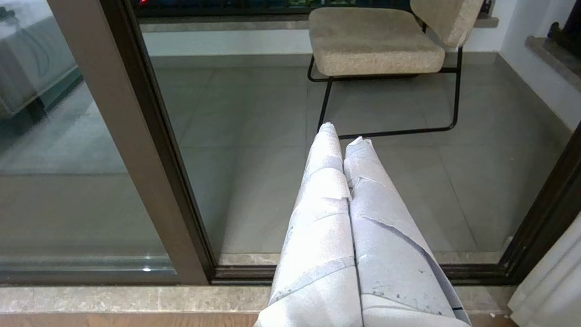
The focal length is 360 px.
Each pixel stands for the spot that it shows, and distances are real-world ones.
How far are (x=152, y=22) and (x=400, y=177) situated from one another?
1.712 meters

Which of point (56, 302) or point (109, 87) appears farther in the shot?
point (56, 302)

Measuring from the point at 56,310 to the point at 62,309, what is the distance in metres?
0.016

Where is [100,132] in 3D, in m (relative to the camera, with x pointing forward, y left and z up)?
(1.663, 0.859, 0.140)

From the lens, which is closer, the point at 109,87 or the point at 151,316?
the point at 109,87

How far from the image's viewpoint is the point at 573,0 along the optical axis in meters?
1.586

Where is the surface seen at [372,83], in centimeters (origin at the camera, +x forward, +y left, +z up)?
(199.9, -46.0, 44.6)

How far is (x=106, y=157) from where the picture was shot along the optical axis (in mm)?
1589

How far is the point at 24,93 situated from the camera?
1.629 metres

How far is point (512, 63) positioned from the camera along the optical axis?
6.644 ft

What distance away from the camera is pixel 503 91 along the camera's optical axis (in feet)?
6.188

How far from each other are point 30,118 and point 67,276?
100.0 centimetres

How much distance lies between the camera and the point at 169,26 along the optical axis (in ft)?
7.146

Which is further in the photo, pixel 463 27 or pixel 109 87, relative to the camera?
pixel 463 27

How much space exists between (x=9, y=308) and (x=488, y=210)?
1621 mm

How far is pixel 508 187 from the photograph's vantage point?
138.0cm

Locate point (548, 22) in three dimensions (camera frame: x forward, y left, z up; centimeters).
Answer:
(173.9, -130.7, 71.6)

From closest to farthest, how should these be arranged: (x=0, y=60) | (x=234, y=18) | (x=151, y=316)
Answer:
(x=151, y=316) → (x=0, y=60) → (x=234, y=18)

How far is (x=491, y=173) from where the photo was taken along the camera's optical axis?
1.441 meters

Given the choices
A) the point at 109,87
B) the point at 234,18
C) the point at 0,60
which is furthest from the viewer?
the point at 234,18

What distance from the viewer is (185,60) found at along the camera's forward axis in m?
2.298

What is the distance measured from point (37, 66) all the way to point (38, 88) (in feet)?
0.320

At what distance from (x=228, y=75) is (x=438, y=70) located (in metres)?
1.196
